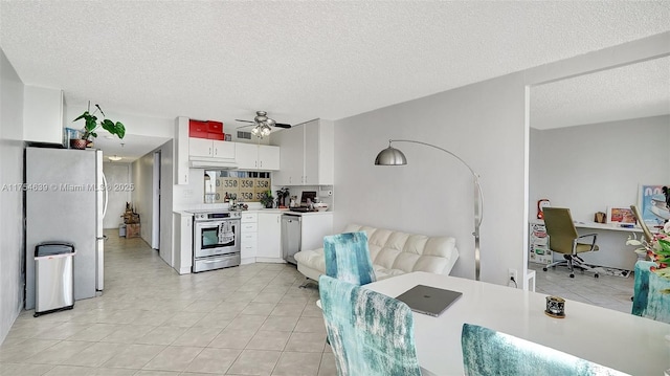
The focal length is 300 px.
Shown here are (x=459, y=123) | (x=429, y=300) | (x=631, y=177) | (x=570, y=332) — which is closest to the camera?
(x=570, y=332)

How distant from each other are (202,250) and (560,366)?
4922 millimetres

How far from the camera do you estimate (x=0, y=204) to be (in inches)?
96.4

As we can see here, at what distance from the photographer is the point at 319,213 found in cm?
512

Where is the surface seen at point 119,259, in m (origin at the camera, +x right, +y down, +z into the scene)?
(-4.02, 1.33, 5.63)

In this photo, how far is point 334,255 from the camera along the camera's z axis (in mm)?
2268

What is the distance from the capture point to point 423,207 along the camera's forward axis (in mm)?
3775

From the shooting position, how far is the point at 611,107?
4.30 meters

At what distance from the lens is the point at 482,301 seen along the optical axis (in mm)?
1666

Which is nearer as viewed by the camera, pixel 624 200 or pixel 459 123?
pixel 459 123

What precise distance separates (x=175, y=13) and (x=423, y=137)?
2862 mm

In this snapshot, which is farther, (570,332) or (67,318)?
(67,318)

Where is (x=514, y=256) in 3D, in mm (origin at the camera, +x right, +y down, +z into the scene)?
(1752, 664, 2945)

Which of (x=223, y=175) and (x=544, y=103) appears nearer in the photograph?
(x=544, y=103)

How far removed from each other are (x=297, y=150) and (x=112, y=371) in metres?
4.11

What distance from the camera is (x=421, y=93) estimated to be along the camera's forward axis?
363 cm

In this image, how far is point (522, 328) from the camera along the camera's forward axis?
1.33 metres

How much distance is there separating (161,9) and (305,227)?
11.7ft

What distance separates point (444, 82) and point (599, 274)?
4.27 metres

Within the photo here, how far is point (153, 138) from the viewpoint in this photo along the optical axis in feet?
16.6

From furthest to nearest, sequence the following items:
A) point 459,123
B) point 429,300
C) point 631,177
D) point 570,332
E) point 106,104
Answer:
point 631,177 > point 106,104 > point 459,123 > point 429,300 > point 570,332

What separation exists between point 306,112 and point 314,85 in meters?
1.25

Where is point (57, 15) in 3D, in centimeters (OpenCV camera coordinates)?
(-184, -114, 200)
